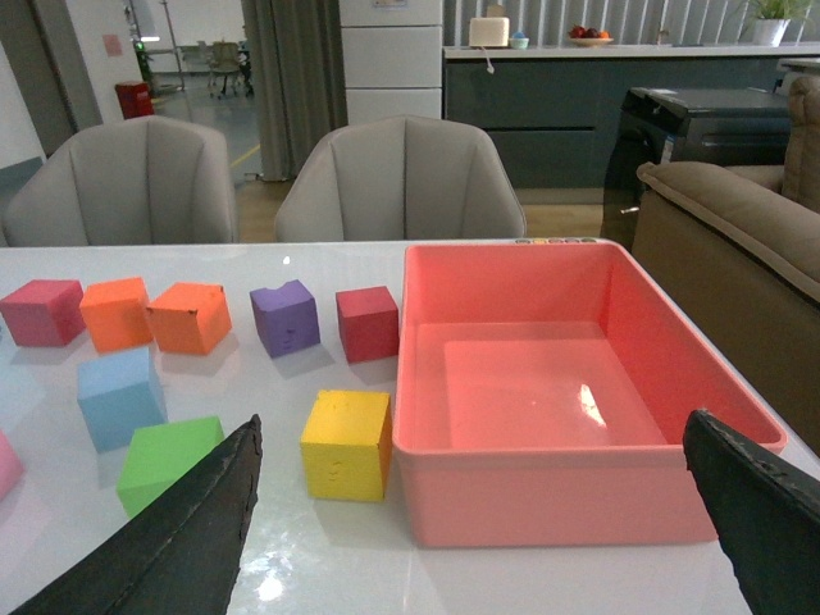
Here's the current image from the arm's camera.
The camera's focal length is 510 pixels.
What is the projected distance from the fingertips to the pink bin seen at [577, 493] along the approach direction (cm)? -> 14.9 centimeters
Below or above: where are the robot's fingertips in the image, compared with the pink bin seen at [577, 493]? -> above
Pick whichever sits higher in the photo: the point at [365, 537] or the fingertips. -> the fingertips
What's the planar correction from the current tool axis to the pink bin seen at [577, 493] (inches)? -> 3.9 inches right, 7.7 inches down
